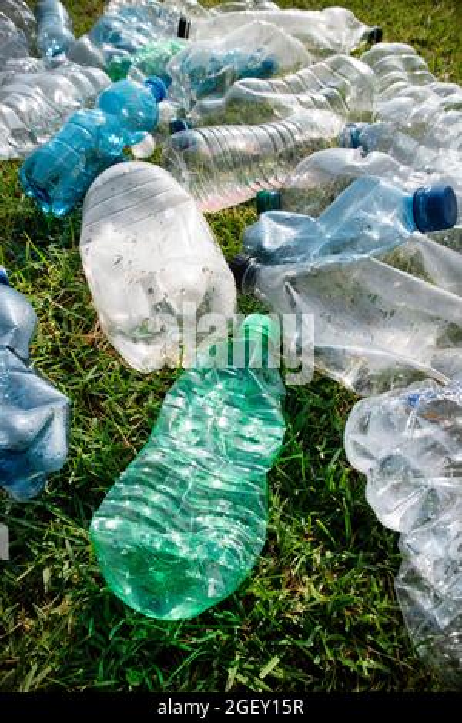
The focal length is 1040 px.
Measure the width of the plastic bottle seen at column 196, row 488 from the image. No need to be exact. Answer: 10 centimetres
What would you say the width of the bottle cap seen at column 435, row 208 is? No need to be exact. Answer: 3 centimetres
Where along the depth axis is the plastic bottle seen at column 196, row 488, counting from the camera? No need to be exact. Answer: 70 centimetres
